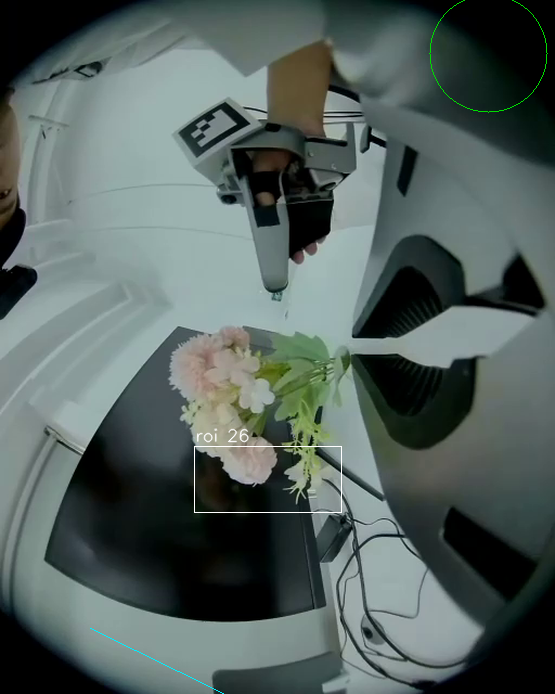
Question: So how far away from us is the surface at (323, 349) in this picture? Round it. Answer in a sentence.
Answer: The distance from the camera to the surface at (323, 349) is 6 inches.

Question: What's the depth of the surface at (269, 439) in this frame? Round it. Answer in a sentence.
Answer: The depth of the surface at (269, 439) is 11 inches.

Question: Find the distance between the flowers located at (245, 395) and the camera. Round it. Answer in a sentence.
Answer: The range from the camera to the flowers located at (245, 395) is 4 inches.

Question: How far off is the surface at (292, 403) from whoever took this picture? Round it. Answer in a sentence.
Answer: The z-distance from the camera to the surface at (292, 403) is 6 inches.

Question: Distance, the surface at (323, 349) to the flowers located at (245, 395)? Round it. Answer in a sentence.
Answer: From the surface at (323, 349) to the flowers located at (245, 395) it is 4 inches.

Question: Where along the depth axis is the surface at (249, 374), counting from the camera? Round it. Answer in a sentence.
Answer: The camera sees the surface at (249, 374) at a depth of 5 inches.

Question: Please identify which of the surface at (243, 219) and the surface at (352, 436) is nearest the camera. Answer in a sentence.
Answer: Looking at the surface at (243, 219) and the surface at (352, 436), the camera sits closer to the surface at (352, 436).

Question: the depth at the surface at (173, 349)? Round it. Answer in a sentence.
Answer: The camera sees the surface at (173, 349) at a depth of 15 inches.

